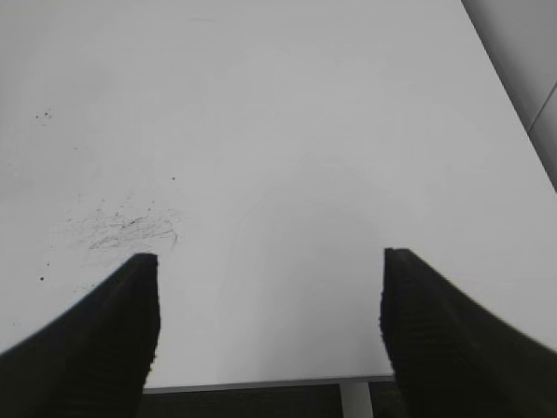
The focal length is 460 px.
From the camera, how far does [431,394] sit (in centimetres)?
9.1

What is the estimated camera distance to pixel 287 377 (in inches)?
13.18

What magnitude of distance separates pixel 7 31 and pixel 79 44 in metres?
0.103

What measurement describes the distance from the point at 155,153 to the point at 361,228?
214 mm

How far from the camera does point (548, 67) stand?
0.457 metres

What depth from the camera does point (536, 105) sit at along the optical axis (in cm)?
48.2

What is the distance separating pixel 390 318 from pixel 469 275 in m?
0.290

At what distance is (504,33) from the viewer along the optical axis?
53.1 centimetres

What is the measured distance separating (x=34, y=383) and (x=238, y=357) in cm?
28.8

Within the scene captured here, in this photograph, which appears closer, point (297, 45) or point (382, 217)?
point (382, 217)

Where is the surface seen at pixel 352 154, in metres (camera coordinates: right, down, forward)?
(0.072, -0.053, 0.446)

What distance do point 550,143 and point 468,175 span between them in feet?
0.353

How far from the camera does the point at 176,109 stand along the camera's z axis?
487 millimetres

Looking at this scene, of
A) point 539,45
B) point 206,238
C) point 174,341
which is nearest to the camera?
point 174,341

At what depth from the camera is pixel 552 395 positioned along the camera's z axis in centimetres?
6.3

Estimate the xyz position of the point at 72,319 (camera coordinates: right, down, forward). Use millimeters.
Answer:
(-38, 20, 87)

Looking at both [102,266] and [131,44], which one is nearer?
[102,266]

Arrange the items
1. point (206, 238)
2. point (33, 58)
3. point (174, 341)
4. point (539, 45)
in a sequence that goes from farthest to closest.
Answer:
point (33, 58), point (539, 45), point (206, 238), point (174, 341)

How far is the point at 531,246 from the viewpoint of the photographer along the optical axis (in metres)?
0.386

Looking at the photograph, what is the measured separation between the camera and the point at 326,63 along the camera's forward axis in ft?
1.708

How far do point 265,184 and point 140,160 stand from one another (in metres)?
0.128

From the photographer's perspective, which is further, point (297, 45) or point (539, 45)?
point (297, 45)

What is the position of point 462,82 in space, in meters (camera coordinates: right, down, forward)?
(0.200, -0.138, 0.497)
